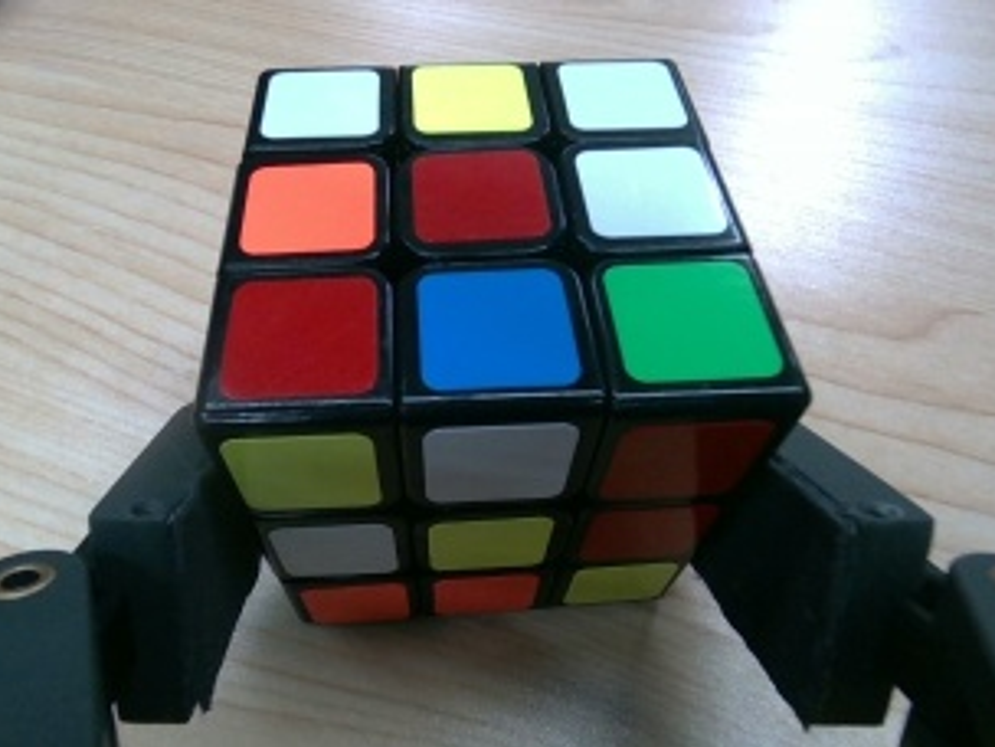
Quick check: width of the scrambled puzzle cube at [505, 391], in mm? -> 52 mm.
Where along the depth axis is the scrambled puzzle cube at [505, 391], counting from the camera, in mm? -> 60 mm.
